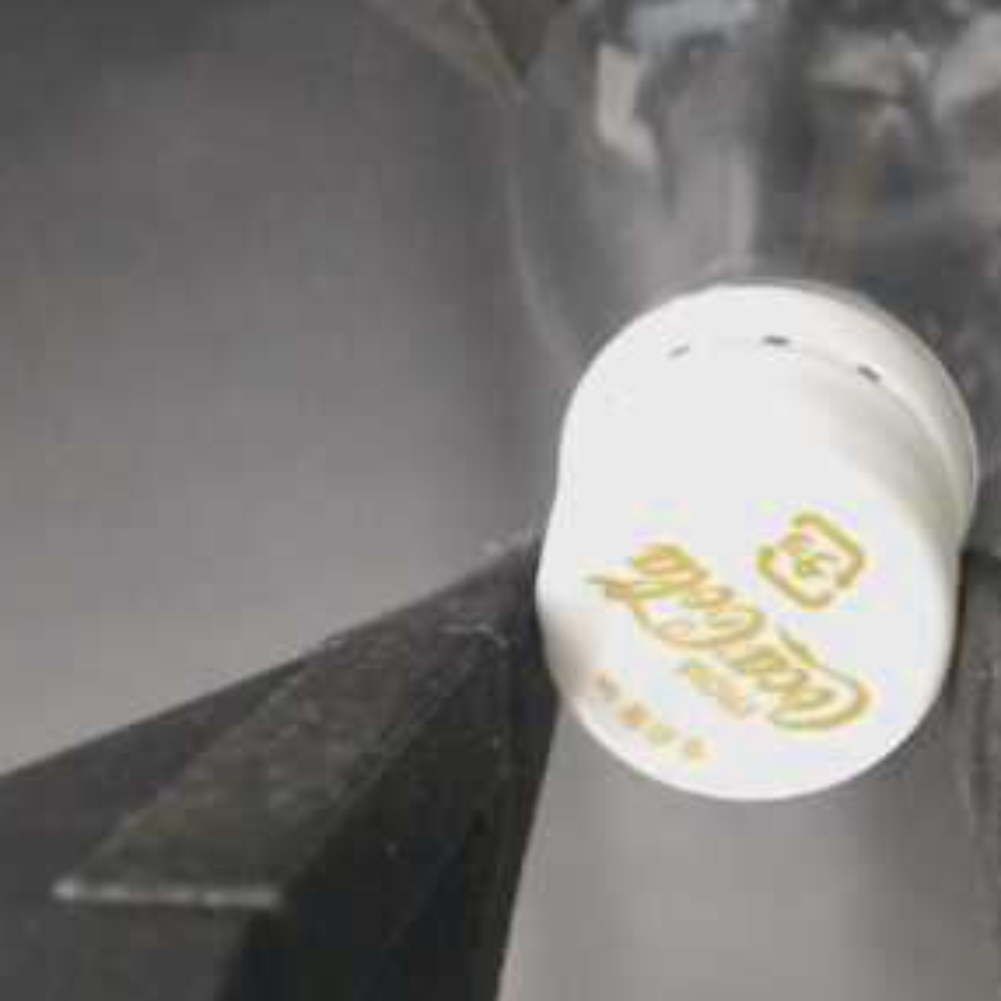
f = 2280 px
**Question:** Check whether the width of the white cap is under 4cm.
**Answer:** yes

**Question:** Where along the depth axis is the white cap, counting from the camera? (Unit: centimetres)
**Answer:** 15.7

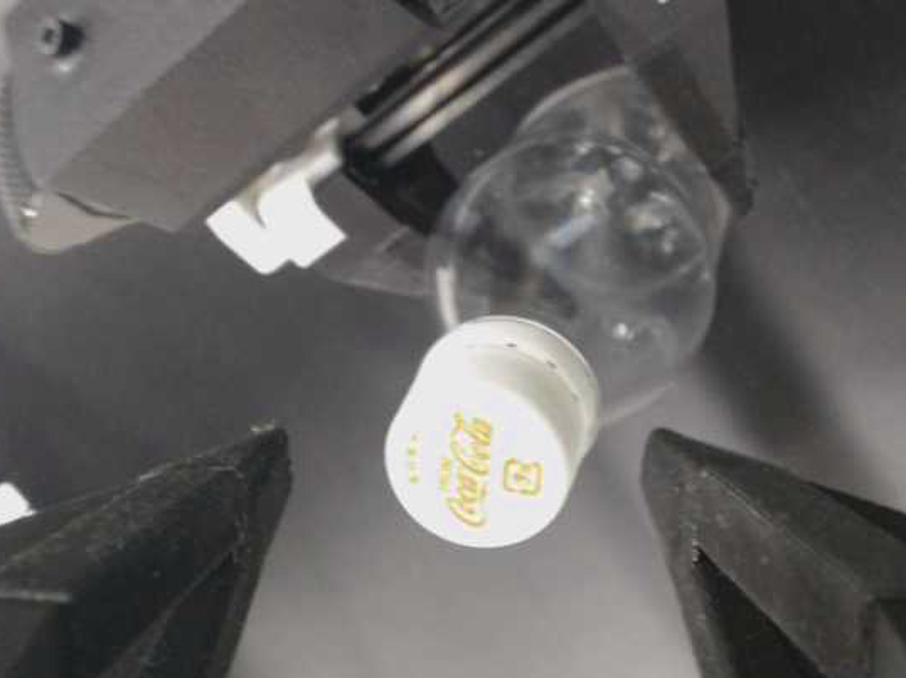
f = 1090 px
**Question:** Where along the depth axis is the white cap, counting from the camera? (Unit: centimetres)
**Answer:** 17.4

